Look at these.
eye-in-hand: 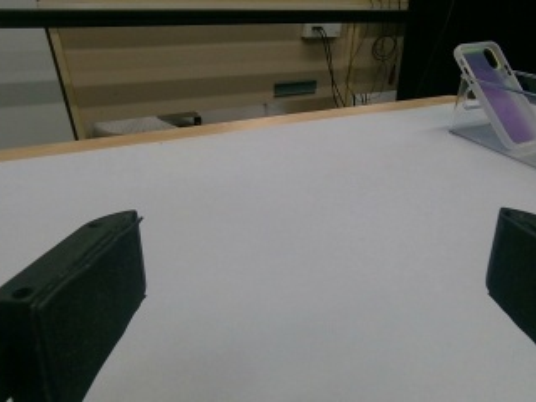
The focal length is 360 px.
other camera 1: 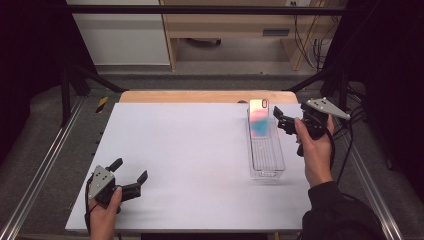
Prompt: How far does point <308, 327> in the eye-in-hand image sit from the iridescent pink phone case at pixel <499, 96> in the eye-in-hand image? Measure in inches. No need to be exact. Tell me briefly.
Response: About 16 inches.

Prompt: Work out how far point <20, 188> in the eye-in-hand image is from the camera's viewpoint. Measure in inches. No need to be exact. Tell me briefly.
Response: Around 13 inches.

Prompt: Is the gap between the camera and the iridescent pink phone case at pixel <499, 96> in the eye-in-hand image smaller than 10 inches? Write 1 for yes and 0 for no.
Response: 0

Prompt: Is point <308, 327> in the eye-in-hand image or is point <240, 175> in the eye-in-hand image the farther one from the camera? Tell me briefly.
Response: Point <240, 175> in the eye-in-hand image is more distant.

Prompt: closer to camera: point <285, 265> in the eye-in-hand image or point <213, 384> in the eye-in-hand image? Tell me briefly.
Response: It looks like point <213, 384> in the eye-in-hand image is nearer.

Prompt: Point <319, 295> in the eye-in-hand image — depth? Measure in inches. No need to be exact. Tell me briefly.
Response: 9 inches or so.

